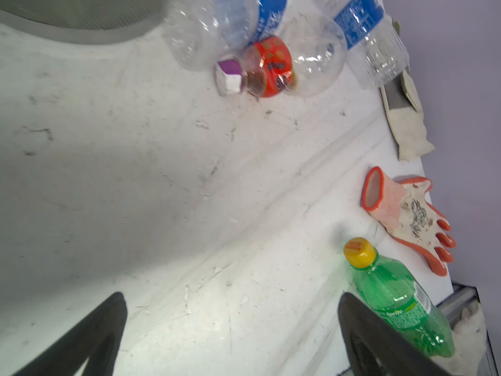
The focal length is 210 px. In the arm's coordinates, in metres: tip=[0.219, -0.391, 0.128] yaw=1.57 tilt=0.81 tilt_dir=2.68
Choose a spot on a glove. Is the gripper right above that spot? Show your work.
Glove: pixel (395, 202)
Where the gripper would land: (180, 274)
Error right in the image ≈ 0.314 m
Error up in the image ≈ 0.077 m
Image right, in the arm's axes = (cos(yaw), sin(yaw)) = (cos(1.57), sin(1.57)) = (0.001, 1.000)
Image up, in the arm's axes = (-sin(yaw), cos(yaw)) = (-1.000, 0.001)
Move = error right × image right + error up × image up = 0.314 × (0.001, 1.000) + 0.077 × (-1.000, 0.001) = (-0.077, 0.314) m
Goal = tip + move = (0.219, -0.391) + (-0.077, 0.314) = (0.142, -0.077) m
Length of the move = √((-0.077)² + 0.314²) = 0.323 m
Lined up (within 0.02 m)? 0.323 ≥ 0.02, so no
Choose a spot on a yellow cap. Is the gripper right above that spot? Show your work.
Yellow cap: pixel (359, 251)
Where the gripper would land: (180, 274)
Error right in the image ≈ 0.195 m
Error up in the image ≈ 0.014 m
Image right, in the arm's axes = (cos(yaw), sin(yaw)) = (cos(1.57), sin(1.57)) = (0.001, 1.000)
Image up, in the arm's axes = (-sin(yaw), cos(yaw)) = (-1.000, 0.001)
Move = error right × image right + error up × image up = 0.195 × (0.001, 1.000) + 0.014 × (-1.000, 0.001) = (-0.014, 0.195) m
Goal = tip + move = (0.219, -0.391) + (-0.014, 0.195) = (0.205, -0.196) m
Length of the move = √((-0.014)² + 0.195²) = 0.196 m
Lined up (within 0.02 m)? 0.196 ≥ 0.02, so no
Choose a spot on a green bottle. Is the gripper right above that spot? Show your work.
Green bottle: pixel (389, 289)
Where the gripper would land: (180, 274)
Error right in the image ≈ 0.224 m
Error up in the image ≈ -0.024 m
Image right, in the arm's axes = (cos(yaw), sin(yaw)) = (cos(1.57), sin(1.57)) = (0.001, 1.000)
Image up, in the arm's axes = (-sin(yaw), cos(yaw)) = (-1.000, 0.001)
Move = error right × image right + error up × image up = 0.224 × (0.001, 1.000) + (-0.024) × (-1.000, 0.001) = (0.024, 0.224) m
Goal = tip + move = (0.219, -0.391) + (0.024, 0.224) = (0.243, -0.167) m
Length of the move = √(0.024² + 0.224²) = 0.225 m
Lined up (within 0.02 m)? 0.225 ≥ 0.02, so no
